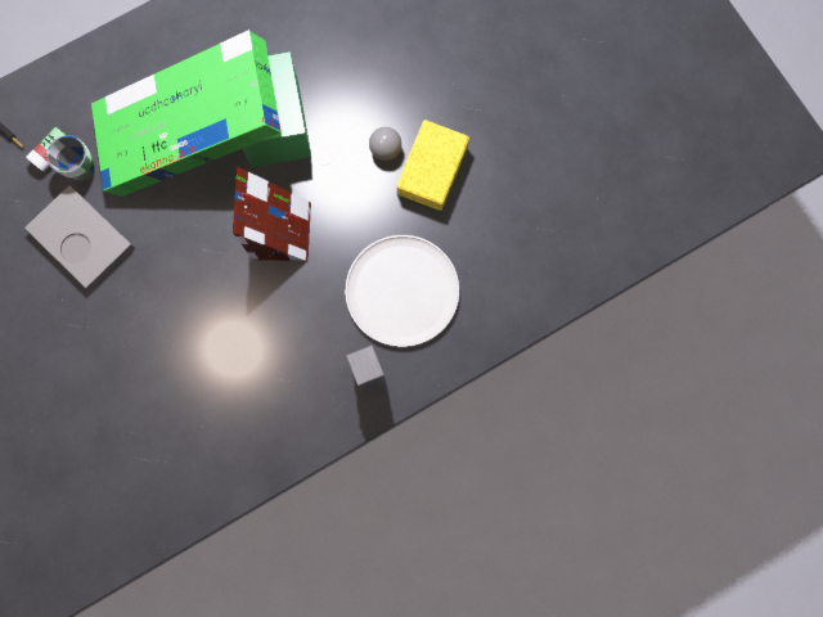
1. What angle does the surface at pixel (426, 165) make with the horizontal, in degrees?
0
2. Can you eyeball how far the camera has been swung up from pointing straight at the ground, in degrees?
11
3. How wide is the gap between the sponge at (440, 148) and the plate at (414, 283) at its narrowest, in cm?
4.0
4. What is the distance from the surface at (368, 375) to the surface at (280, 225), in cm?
21.0
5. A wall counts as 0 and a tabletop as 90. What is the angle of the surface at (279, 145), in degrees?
0
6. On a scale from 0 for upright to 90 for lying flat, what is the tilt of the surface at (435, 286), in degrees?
90
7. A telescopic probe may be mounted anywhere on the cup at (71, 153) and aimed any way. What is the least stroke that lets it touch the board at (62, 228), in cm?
0.8
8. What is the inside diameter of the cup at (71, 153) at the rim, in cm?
4.2
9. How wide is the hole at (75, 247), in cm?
3.6
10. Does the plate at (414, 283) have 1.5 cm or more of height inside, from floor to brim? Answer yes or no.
No
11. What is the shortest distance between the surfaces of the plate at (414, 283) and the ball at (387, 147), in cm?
9.2
